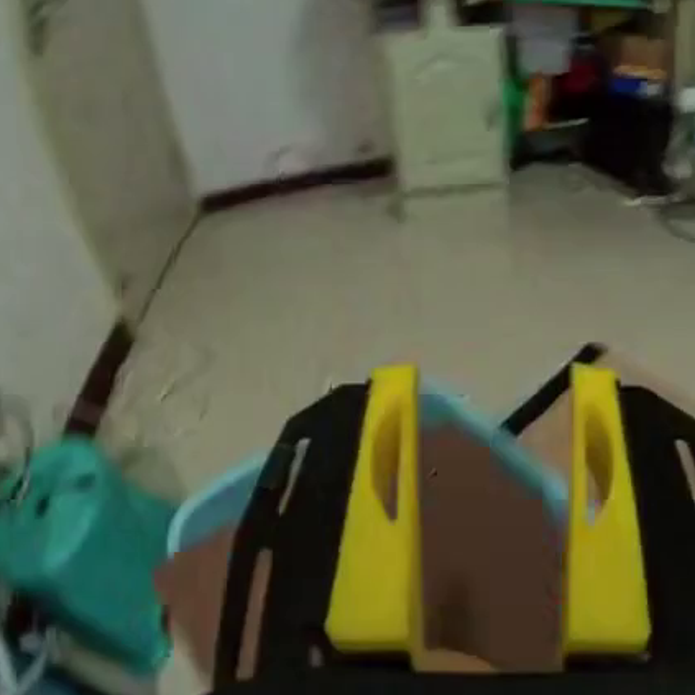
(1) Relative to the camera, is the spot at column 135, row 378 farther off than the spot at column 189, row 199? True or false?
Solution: false
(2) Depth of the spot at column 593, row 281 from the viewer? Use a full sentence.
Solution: Measured from the camera, the spot at column 593, row 281 is 1.22 metres away.
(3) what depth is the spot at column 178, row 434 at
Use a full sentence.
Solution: In camera coordinates, the spot at column 178, row 434 has a depth of 1.20 metres.
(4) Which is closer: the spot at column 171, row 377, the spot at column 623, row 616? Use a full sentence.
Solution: Of the spot at column 171, row 377 and the spot at column 623, row 616, the lower depth value goes to the spot at column 623, row 616.
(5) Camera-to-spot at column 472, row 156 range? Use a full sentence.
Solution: The camera is separated from the spot at column 472, row 156 by 1.57 metres.
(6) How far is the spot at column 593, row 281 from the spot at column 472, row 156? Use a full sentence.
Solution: The segment joining the spot at column 593, row 281 and the spot at column 472, row 156 has a length of 0.67 metres.
